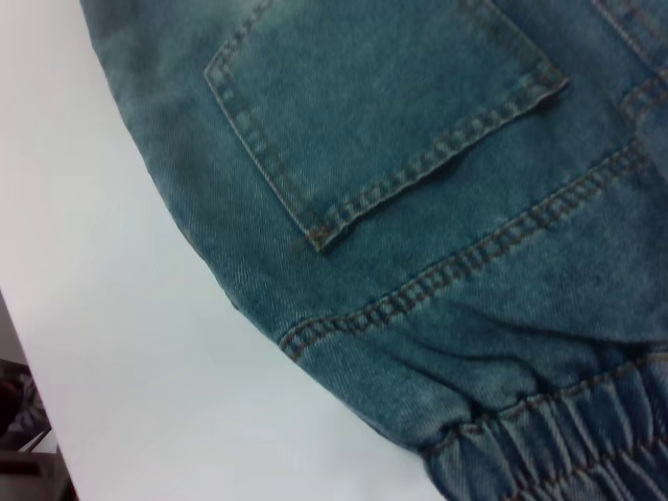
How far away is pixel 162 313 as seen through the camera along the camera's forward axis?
0.272m

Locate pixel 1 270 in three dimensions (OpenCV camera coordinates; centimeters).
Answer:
(-16.3, 0.9, 30.6)

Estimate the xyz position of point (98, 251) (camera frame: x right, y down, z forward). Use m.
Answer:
(-0.111, 0.000, 0.293)

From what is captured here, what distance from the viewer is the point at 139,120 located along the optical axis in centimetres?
30.5

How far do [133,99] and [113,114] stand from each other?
0.017 metres

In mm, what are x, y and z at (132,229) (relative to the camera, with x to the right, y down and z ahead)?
(-96, -10, 291)

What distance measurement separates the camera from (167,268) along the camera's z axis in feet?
0.913

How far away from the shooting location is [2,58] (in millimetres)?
366

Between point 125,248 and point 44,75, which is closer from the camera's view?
point 125,248

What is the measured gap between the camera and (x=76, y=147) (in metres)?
0.320

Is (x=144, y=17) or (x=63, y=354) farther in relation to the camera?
(x=144, y=17)

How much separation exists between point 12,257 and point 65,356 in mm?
64

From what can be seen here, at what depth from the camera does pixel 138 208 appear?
0.295 m

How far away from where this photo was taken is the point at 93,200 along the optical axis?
11.99 inches

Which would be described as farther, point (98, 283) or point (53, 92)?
point (53, 92)

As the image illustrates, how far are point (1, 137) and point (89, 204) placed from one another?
0.082 m

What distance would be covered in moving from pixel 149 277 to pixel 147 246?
15 millimetres

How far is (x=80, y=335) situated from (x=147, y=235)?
5.2 centimetres

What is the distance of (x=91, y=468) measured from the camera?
25.7 centimetres

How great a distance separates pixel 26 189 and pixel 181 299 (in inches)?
4.51

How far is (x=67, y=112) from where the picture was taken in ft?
1.093
